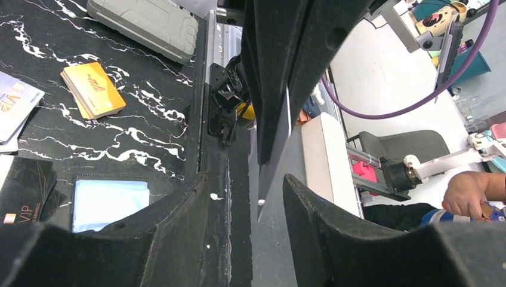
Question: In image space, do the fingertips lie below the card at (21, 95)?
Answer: Yes

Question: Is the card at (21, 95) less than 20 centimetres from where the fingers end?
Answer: No

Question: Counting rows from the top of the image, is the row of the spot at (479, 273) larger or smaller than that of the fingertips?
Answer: Larger

